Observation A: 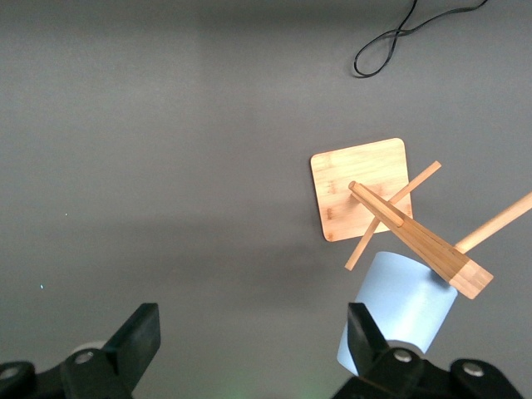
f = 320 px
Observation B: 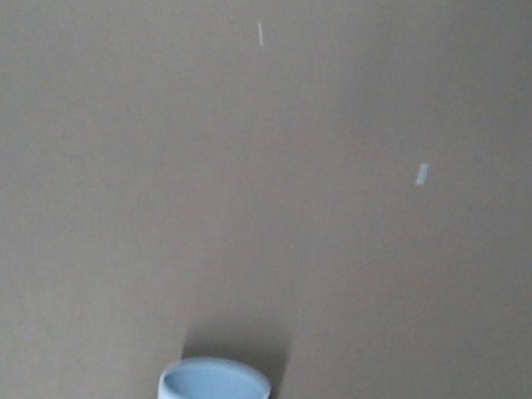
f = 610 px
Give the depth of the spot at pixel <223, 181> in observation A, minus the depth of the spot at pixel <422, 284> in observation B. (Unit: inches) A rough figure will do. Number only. 4
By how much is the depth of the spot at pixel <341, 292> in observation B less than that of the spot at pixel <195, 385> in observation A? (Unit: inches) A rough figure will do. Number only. 8
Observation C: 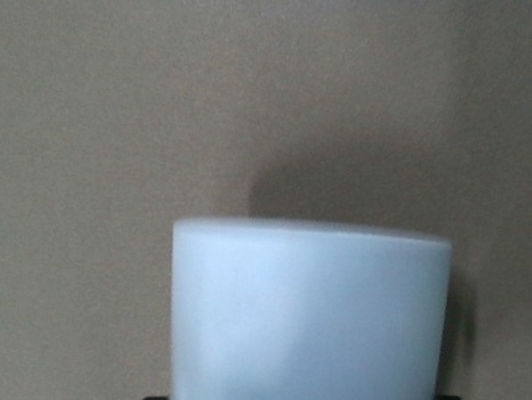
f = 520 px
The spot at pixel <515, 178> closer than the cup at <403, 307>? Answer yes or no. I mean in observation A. no
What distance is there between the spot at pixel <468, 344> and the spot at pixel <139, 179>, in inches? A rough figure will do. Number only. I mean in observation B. 11
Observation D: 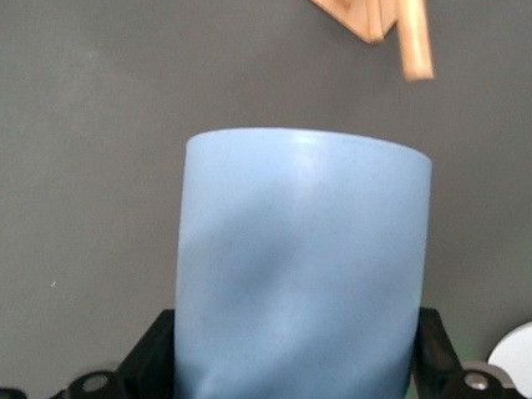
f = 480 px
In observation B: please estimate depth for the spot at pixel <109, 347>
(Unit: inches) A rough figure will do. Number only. 18
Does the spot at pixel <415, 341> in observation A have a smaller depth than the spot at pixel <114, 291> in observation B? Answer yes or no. yes
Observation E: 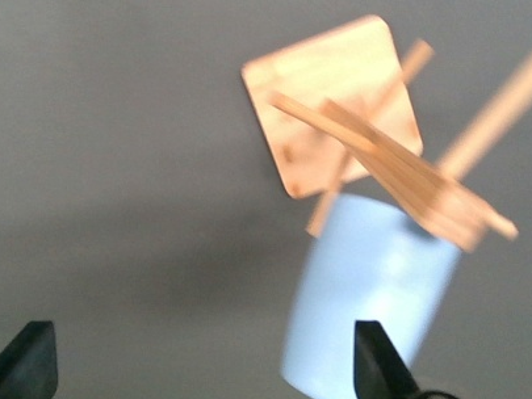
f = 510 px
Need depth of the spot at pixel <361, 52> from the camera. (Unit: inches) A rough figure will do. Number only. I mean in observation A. 21
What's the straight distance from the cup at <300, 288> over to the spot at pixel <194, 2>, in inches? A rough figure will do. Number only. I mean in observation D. 17
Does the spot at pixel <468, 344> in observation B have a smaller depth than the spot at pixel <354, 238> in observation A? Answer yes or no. yes
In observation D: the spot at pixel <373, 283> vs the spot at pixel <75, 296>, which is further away spot at pixel <75, 296>
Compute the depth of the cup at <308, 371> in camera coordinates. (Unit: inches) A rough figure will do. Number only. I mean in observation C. 4
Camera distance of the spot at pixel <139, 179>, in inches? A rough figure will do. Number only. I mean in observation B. 18
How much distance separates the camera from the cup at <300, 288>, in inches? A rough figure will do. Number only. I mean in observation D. 5
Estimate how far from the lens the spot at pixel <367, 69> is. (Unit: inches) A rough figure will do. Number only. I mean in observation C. 7
